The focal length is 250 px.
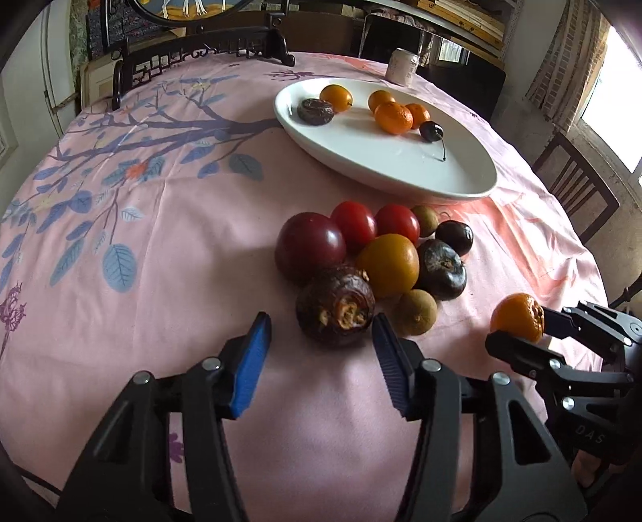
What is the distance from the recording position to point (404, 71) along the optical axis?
417 mm

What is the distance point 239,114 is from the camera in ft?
0.796

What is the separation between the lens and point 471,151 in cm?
24.9

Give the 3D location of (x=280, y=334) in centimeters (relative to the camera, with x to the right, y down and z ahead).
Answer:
(-2.1, 4.1, 12.1)

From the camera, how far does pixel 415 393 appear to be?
6.8 cm

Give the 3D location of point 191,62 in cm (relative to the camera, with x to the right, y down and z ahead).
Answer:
(-31.1, -46.3, 39.4)

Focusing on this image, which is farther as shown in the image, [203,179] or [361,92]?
[361,92]

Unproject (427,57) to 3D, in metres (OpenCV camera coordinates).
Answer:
(1.134, -2.097, 1.812)

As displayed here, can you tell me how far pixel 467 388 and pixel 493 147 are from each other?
43.7cm

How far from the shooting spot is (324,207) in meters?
0.177

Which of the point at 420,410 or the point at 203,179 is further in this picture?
the point at 203,179

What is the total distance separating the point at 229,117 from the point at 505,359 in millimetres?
333

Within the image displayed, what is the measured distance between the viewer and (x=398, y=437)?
9.4cm

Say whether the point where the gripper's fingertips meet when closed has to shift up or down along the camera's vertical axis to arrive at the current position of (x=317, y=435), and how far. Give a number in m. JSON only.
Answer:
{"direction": "down", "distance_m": 0.049}

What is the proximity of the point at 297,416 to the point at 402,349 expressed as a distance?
0.193ft

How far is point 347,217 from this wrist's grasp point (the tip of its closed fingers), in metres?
0.061

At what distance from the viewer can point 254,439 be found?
0.087 meters

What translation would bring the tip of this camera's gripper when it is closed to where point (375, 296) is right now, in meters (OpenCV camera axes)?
(0.030, -0.012, 0.002)

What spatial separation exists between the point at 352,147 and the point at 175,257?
0.183 metres

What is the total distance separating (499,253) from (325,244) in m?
0.177

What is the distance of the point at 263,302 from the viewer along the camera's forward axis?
13.0cm

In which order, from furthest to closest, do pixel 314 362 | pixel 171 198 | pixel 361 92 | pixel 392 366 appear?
pixel 361 92, pixel 171 198, pixel 314 362, pixel 392 366

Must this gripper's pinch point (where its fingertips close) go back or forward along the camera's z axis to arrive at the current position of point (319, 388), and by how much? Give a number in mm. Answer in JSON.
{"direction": "back", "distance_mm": 23}

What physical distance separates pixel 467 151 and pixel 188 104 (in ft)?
1.235

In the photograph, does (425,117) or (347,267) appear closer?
(347,267)

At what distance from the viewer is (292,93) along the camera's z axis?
0.235 metres

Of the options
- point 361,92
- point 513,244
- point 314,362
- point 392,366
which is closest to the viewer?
point 392,366
